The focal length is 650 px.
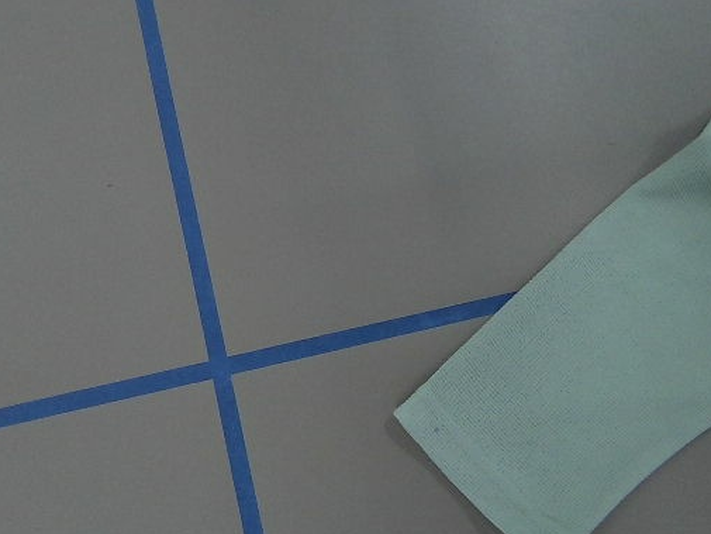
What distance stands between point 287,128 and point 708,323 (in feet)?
0.90

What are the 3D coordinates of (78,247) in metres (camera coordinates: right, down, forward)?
(-0.153, -0.011, 0.355)

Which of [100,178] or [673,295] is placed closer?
[100,178]

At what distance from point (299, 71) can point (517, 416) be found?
236 millimetres

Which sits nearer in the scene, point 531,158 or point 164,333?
point 164,333

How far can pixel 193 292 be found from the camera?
0.36m

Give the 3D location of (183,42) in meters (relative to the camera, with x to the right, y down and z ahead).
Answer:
(-0.101, -0.132, 0.382)

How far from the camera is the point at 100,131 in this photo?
367 millimetres

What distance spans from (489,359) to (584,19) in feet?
0.74

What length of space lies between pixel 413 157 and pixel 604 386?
173 millimetres

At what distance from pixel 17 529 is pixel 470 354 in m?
0.26

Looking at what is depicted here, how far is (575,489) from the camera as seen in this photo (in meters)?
0.37

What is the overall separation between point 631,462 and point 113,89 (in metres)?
0.36

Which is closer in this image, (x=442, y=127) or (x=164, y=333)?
(x=164, y=333)

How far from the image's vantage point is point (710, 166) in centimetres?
41.3

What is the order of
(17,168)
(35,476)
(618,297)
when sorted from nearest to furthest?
(35,476) < (17,168) < (618,297)

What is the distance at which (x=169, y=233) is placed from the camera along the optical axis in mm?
364

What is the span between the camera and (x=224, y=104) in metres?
0.38

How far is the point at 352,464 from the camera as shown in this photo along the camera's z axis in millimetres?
358

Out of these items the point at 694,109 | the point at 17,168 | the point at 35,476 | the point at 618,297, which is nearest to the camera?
the point at 35,476

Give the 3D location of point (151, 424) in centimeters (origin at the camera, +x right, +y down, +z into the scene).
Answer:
(-11.0, 8.5, 34.7)

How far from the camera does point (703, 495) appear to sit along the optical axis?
38.3 centimetres

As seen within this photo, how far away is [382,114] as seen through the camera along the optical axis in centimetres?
39.2
